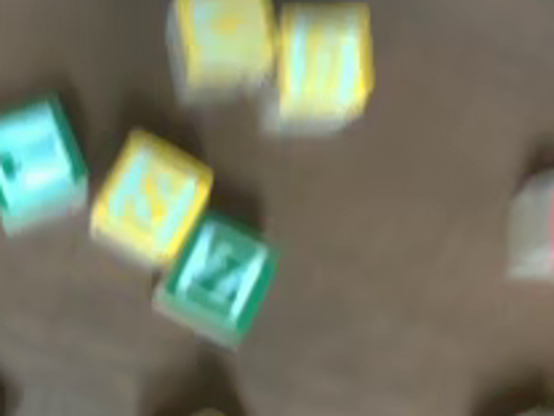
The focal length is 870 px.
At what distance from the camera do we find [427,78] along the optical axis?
0.337 m

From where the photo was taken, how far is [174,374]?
0.981ft

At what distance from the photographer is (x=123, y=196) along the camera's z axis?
0.895 feet

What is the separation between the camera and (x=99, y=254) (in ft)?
0.977

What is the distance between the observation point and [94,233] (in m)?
0.298

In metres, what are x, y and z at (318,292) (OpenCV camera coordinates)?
(0.013, 0.030, 0.316)

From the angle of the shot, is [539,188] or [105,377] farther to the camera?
[539,188]

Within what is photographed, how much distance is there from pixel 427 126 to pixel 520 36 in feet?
0.179

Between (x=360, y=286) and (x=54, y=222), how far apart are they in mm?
112

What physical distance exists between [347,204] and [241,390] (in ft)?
0.254

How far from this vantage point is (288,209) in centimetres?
31.7

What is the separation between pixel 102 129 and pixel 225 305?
0.079 metres

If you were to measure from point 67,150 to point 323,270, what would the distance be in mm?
103

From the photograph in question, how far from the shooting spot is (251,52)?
28.9cm

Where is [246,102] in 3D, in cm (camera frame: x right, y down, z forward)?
(-1.2, -3.9, 31.8)

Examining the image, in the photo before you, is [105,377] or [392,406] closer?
[105,377]

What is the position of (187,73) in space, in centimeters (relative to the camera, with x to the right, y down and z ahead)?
(-3.1, -4.5, 29.0)

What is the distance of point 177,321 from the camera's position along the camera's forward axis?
0.989 feet

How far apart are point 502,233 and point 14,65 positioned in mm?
189

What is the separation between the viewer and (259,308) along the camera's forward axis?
310 mm
